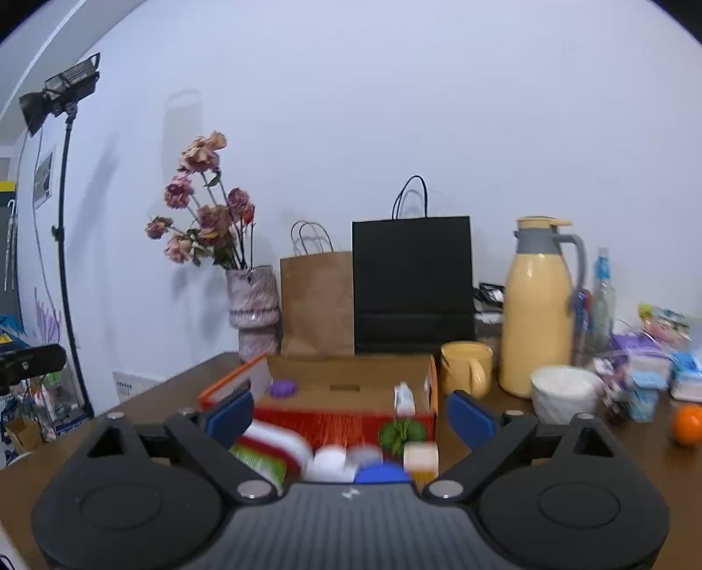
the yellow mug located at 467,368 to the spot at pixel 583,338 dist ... 31.9 centimeters
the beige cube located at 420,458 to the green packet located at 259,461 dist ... 18.6 centimeters
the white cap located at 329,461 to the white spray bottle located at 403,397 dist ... 19.4 centimeters
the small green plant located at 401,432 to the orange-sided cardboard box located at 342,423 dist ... 7.3 centimeters
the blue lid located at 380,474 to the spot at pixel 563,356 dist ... 38.9 centimeters
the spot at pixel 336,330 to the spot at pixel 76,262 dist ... 143.0 centimeters
